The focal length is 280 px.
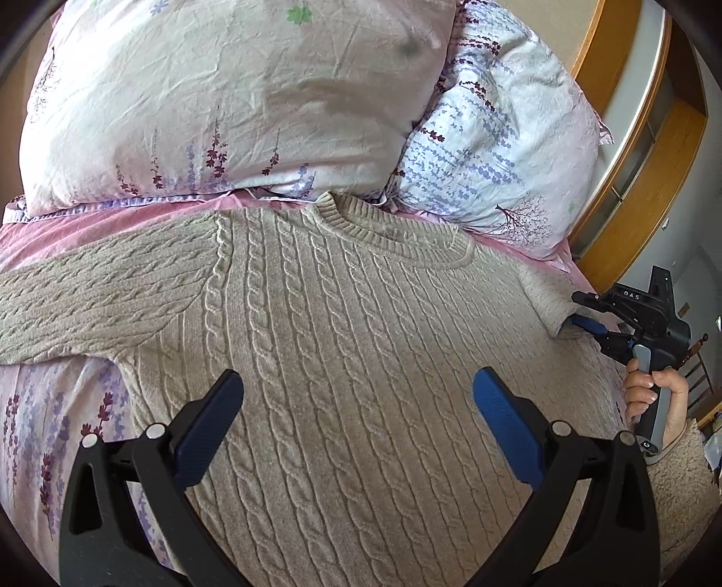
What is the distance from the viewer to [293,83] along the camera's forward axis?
0.594 ft

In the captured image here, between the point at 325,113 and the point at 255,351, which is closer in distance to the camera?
the point at 255,351

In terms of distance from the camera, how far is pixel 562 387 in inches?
8.91

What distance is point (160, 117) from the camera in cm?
15.1

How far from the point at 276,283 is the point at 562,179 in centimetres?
43.4

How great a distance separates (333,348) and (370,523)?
0.369 feet

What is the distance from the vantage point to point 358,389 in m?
0.165

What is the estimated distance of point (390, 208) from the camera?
13.64 inches

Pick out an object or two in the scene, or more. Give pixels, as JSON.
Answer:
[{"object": "beige cable-knit sweater", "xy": [343, 343]}]

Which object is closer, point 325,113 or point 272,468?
point 272,468

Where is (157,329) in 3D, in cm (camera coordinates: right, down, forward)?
(-12.6, 2.2, 13.9)

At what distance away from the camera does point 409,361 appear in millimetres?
193

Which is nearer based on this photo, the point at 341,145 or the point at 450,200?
the point at 341,145

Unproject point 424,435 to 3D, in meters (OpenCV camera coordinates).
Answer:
(0.041, 0.088, 0.156)

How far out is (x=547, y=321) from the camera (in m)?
0.286

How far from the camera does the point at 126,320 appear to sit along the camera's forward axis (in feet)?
0.442

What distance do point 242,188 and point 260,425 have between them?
243 mm

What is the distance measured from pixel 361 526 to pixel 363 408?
0.237 feet
